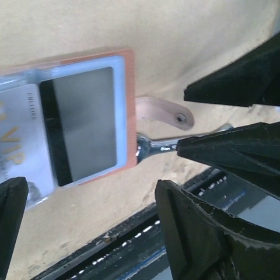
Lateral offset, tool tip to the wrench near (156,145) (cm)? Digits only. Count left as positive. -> -6.0
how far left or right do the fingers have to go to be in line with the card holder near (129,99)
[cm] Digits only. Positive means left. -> -2.8
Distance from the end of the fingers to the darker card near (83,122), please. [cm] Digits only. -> 5.1
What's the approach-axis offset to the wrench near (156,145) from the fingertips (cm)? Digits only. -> 8.3
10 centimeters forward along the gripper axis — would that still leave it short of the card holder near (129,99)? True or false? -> False.
